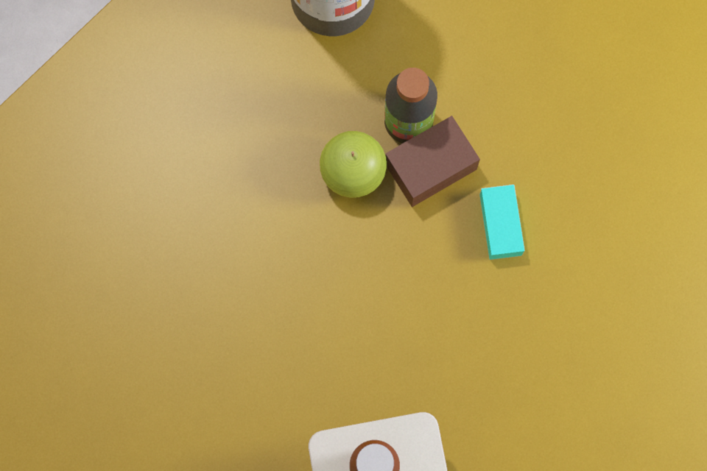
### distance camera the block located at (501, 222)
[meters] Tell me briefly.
Maybe 1.27 metres.

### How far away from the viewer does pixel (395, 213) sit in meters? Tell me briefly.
Estimated at 1.30 metres.

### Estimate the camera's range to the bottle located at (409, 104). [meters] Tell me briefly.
1.22 metres from the camera.

